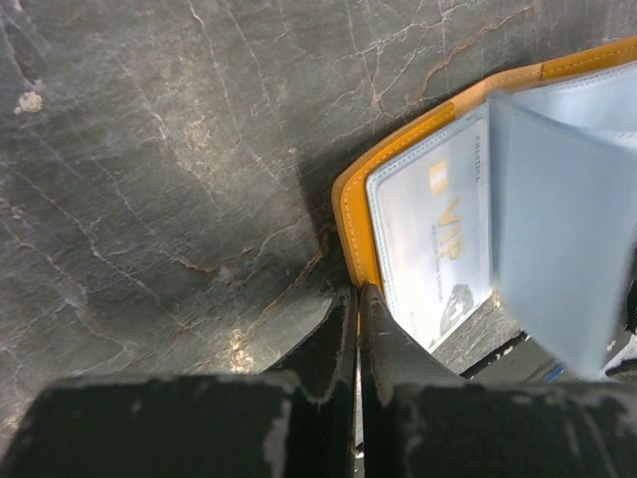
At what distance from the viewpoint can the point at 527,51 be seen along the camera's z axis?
0.161 metres

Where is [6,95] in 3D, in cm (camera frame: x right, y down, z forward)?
(-5.7, -2.6, 8.6)

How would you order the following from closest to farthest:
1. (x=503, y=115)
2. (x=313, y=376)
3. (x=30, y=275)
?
(x=313, y=376)
(x=30, y=275)
(x=503, y=115)

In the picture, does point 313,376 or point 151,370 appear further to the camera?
point 151,370

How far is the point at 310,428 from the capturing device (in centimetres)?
4.4

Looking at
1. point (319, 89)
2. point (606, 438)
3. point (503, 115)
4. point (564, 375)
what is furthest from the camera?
point (564, 375)

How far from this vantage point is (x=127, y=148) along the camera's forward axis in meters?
0.100

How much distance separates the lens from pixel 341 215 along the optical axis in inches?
5.01

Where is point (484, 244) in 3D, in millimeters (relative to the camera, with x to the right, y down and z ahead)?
(68, 2, 175)

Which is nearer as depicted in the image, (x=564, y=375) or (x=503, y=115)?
(x=503, y=115)

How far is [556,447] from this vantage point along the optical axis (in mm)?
29

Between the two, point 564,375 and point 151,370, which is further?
point 564,375

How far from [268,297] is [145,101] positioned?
6.5cm

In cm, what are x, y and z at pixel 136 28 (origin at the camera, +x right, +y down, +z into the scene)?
(-3.6, -4.3, 9.2)

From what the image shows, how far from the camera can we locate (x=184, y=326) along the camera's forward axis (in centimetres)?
12.5

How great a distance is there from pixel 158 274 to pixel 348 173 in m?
0.057

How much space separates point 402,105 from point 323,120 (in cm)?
3.0

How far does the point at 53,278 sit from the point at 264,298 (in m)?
0.054

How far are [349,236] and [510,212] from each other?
2.81 inches

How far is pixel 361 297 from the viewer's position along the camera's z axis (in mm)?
130

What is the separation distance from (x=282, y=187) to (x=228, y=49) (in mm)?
38

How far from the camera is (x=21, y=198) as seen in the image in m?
0.093

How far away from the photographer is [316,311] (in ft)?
0.494
